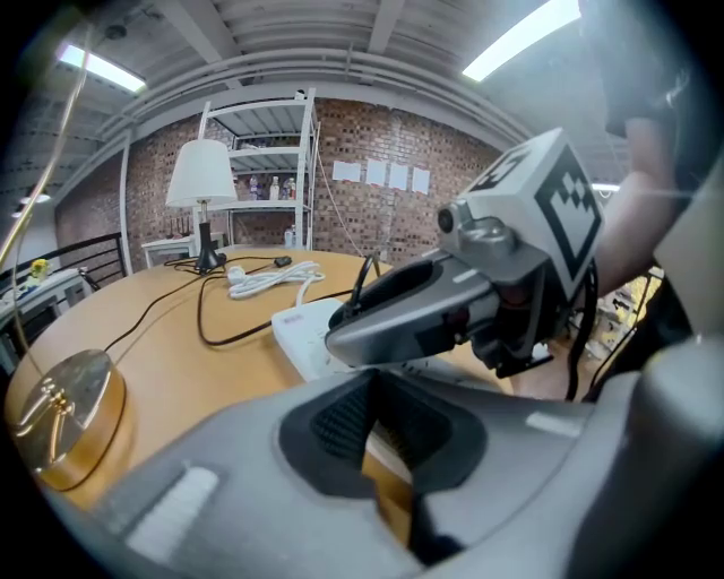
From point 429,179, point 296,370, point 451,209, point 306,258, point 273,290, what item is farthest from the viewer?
point 429,179

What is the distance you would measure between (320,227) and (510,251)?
6.104 feet

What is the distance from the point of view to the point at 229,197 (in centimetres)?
36.2

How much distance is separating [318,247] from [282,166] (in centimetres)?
90.7

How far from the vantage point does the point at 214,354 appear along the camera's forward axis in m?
0.134

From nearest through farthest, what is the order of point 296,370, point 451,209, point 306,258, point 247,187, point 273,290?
1. point 451,209
2. point 296,370
3. point 273,290
4. point 306,258
5. point 247,187

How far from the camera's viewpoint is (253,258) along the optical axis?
0.524m

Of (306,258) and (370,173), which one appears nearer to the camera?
(306,258)

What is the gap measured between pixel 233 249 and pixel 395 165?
6.044 ft

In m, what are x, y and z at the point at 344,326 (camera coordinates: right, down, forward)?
(-0.015, 0.027, 0.115)

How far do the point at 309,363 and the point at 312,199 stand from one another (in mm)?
1833

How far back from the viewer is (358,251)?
6.257 feet

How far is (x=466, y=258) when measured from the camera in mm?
107

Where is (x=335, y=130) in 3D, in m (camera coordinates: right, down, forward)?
(-0.324, -1.626, 1.376)

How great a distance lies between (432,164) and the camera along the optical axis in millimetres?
1669

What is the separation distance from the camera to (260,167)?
1.315m

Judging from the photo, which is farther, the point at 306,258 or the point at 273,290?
the point at 306,258

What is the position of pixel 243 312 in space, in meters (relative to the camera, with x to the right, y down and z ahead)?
(-0.179, 0.037, 0.215)

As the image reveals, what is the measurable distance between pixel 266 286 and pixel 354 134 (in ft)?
6.468

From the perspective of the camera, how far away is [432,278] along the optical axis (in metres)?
0.110

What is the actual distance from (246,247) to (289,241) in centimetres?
48.5

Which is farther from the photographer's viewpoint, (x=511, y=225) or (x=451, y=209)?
(x=451, y=209)

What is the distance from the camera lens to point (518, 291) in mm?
77
